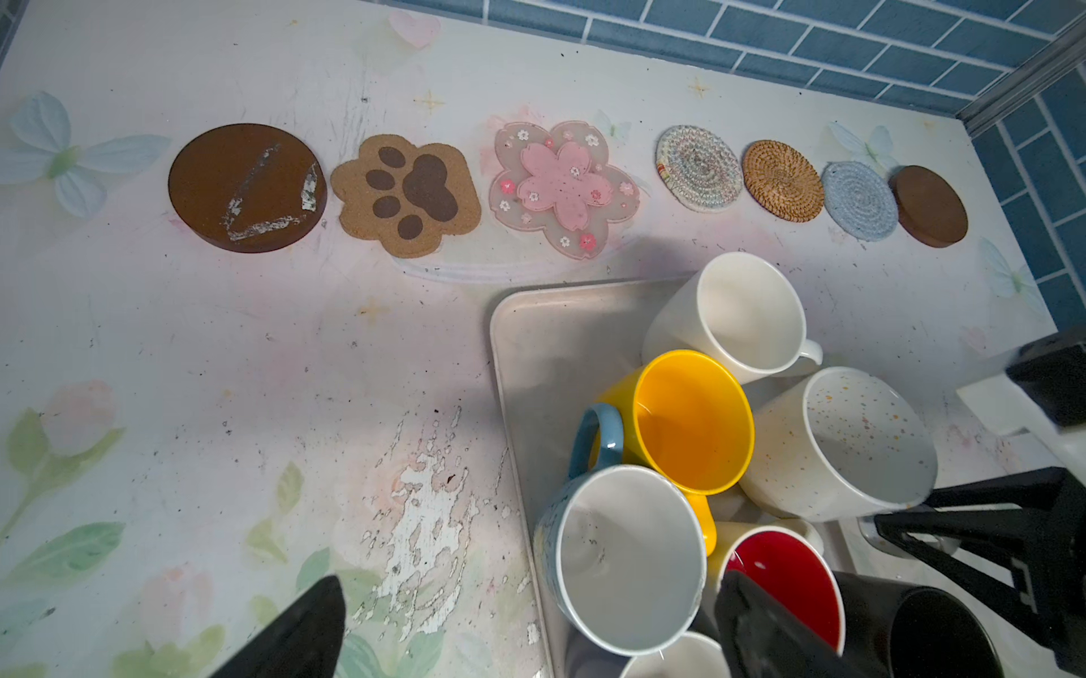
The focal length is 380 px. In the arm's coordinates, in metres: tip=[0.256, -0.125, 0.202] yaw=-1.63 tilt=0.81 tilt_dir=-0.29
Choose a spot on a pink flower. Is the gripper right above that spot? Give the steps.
Pink flower: pixel (567, 189)
Spot straight below the gripper: (464, 531)
Error right in the image ≈ 0.088 m
Error up in the image ≈ 0.294 m
Image right, in the arm's axes = (cos(yaw), sin(yaw)) = (cos(-1.63), sin(-1.63)) = (-0.059, -0.998)
Image up, in the arm's axes = (-sin(yaw), cos(yaw)) = (0.998, -0.059)
Move = error right × image right + error up × image up = 0.088 × (-0.059, -0.998) + 0.294 × (0.998, -0.059) = (0.288, -0.105) m
Goal = tip + move = (0.256, -0.125) + (0.288, -0.105) = (0.544, -0.230) m
Distance to move = √(0.288² + (-0.105)²) = 0.307 m
Lined up (within 0.02 m)? 0.307 ≥ 0.02, so no
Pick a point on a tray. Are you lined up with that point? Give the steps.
Tray: pixel (567, 335)
Spot straight below the gripper: (464, 531)
Error right in the image ≈ 0.081 m
Error up in the image ≈ 0.147 m
Image right, in the arm's axes = (cos(yaw), sin(yaw)) = (cos(-1.63), sin(-1.63)) = (-0.059, -0.998)
Image up, in the arm's axes = (-sin(yaw), cos(yaw)) = (0.998, -0.059)
Move = error right × image right + error up × image up = 0.081 × (-0.059, -0.998) + 0.147 × (0.998, -0.059) = (0.142, -0.090) m
Goal = tip + move = (0.256, -0.125) + (0.142, -0.090) = (0.398, -0.215) m
Distance to move = √(0.142² + (-0.090)²) = 0.168 m
Lined up (within 0.02 m)? 0.168 ≥ 0.02, so no
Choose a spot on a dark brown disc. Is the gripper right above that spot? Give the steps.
Dark brown disc: pixel (246, 177)
Spot straight below the gripper: (464, 531)
Error right in the image ≈ -0.184 m
Error up in the image ≈ 0.253 m
Image right, in the arm's axes = (cos(yaw), sin(yaw)) = (cos(-1.63), sin(-1.63)) = (-0.059, -0.998)
Image up, in the arm's axes = (-sin(yaw), cos(yaw)) = (0.998, -0.059)
Move = error right × image right + error up × image up = -0.184 × (-0.059, -0.998) + 0.253 × (0.998, -0.059) = (0.263, 0.169) m
Goal = tip + move = (0.256, -0.125) + (0.263, 0.169) = (0.519, 0.044) m
Distance to move = √(0.263² + 0.169²) = 0.313 m
Lined up (within 0.02 m)? 0.313 ≥ 0.02, so no
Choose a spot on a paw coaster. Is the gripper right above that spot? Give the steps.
Paw coaster: pixel (405, 191)
Spot straight below the gripper: (464, 531)
Error right in the image ≈ -0.065 m
Error up in the image ≈ 0.262 m
Image right, in the arm's axes = (cos(yaw), sin(yaw)) = (cos(-1.63), sin(-1.63)) = (-0.059, -0.998)
Image up, in the arm's axes = (-sin(yaw), cos(yaw)) = (0.998, -0.059)
Move = error right × image right + error up × image up = -0.065 × (-0.059, -0.998) + 0.262 × (0.998, -0.059) = (0.265, 0.049) m
Goal = tip + move = (0.256, -0.125) + (0.265, 0.049) = (0.521, -0.076) m
Distance to move = √(0.265² + 0.049²) = 0.269 m
Lined up (within 0.02 m)? 0.269 ≥ 0.02, so no
